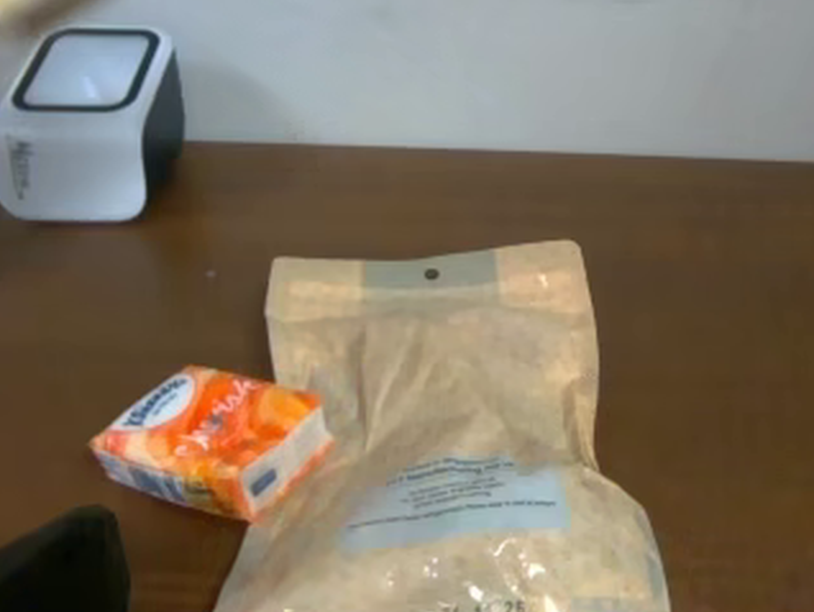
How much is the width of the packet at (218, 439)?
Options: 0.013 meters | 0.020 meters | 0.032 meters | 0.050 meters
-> 0.050 meters
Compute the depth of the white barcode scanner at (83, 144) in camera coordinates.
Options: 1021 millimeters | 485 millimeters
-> 485 millimeters
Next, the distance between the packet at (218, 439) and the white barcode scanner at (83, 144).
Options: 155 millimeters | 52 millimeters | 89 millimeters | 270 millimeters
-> 270 millimeters
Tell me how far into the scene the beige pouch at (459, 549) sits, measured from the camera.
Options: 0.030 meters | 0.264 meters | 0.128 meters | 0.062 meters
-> 0.264 meters
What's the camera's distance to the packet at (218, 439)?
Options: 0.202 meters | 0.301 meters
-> 0.301 meters
